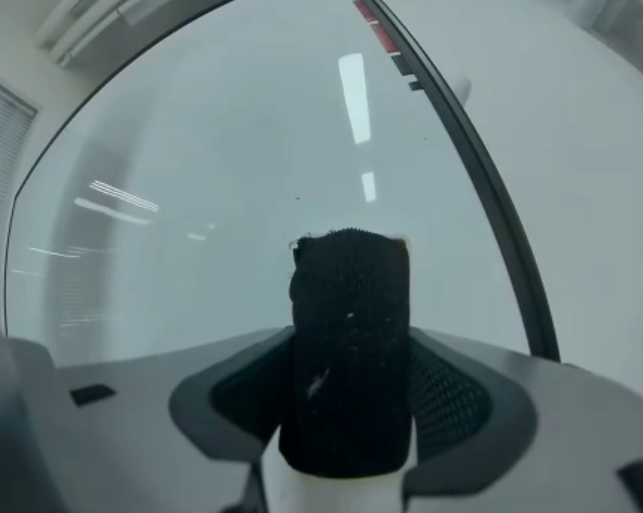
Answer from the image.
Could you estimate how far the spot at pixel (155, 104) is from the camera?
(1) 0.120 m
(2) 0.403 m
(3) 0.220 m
3
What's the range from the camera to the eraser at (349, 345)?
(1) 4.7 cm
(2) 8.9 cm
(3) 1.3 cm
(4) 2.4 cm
2
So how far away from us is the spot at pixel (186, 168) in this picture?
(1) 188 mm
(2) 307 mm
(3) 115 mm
1
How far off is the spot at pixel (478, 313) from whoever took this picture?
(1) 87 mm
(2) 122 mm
2
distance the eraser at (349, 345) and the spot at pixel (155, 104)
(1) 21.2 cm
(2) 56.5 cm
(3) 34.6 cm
3
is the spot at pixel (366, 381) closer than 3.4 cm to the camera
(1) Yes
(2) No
2
